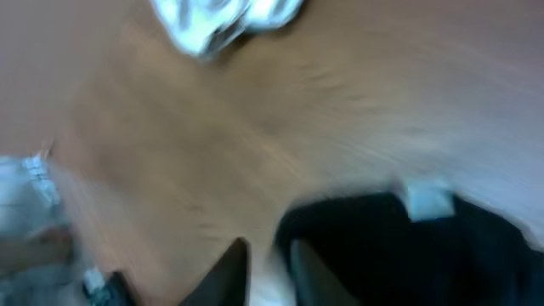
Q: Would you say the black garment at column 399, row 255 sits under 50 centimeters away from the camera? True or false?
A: true
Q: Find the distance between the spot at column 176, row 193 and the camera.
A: The spot at column 176, row 193 sits about 47 centimeters away.
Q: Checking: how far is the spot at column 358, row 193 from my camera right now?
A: Looks like 33 centimeters.
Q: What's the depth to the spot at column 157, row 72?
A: That's 54 centimeters.
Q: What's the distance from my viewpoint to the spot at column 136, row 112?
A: Its depth is about 55 centimeters.
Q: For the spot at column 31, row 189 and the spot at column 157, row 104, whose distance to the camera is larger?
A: It's the spot at column 31, row 189.
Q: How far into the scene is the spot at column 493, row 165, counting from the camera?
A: Estimated at 28 centimeters.
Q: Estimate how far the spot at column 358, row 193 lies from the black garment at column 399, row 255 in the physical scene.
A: That's roughly 8 centimeters.
